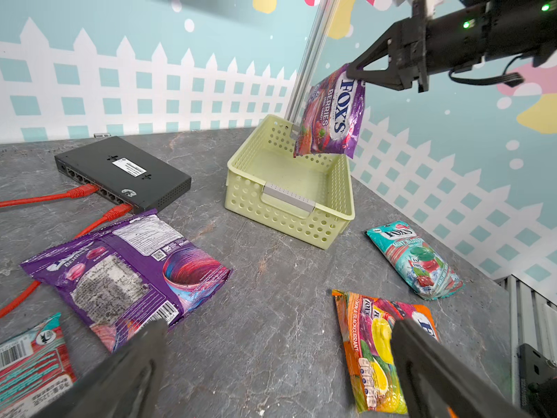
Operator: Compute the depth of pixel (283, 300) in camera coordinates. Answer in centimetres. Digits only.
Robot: 31.4
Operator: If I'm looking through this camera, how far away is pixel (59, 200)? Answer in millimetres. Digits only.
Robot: 314
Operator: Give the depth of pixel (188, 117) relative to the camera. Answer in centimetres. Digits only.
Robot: 58.6
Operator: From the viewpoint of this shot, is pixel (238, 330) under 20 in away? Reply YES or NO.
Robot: YES
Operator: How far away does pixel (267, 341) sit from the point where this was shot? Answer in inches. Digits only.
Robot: 10.7
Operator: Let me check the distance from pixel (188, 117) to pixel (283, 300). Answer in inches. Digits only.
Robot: 19.2
